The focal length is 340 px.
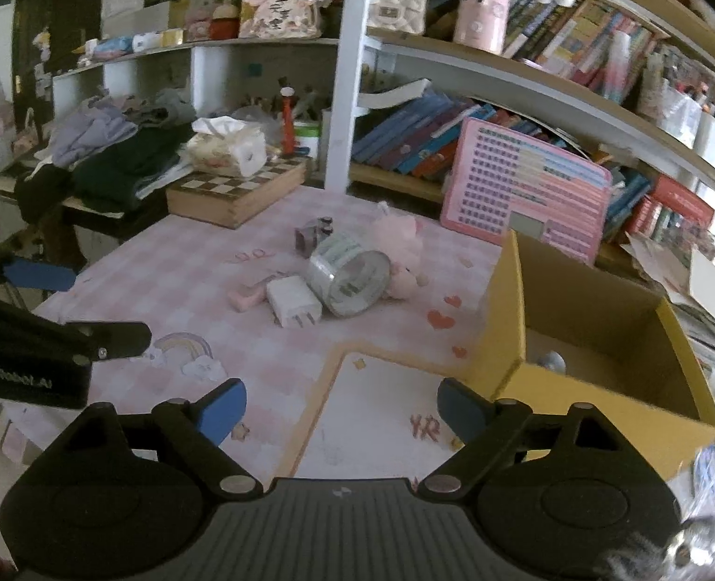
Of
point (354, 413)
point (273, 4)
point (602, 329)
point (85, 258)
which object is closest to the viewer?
point (354, 413)

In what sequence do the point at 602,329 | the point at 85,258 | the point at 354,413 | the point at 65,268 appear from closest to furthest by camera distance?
the point at 65,268 < the point at 354,413 < the point at 602,329 < the point at 85,258

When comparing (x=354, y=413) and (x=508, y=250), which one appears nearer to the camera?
(x=354, y=413)

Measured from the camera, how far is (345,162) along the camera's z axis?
2.053 feet

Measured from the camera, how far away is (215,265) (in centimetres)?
41.5

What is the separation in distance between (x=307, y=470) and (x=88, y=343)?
0.593 ft

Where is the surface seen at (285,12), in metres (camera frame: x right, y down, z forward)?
(-0.121, -0.508, 0.475)

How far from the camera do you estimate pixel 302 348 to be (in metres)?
0.329

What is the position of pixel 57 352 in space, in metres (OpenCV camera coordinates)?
(-0.112, 0.023, 0.093)

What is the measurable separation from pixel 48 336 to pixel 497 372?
0.255 metres

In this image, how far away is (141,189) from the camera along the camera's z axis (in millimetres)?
489

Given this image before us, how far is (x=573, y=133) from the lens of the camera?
63.3 cm

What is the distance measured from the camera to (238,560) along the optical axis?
35 mm

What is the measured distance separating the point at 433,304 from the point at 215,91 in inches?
30.82

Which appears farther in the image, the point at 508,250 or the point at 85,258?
the point at 85,258

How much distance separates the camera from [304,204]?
1.933ft

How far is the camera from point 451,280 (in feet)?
1.522

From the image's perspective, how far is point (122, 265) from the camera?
387mm

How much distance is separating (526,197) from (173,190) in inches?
23.59

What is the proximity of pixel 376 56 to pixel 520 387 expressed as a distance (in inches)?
32.16

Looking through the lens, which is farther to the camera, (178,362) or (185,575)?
(178,362)

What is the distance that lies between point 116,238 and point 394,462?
54.2 cm

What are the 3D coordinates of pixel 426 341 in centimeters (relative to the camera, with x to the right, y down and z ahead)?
(7.3, 5.3, 36.1)
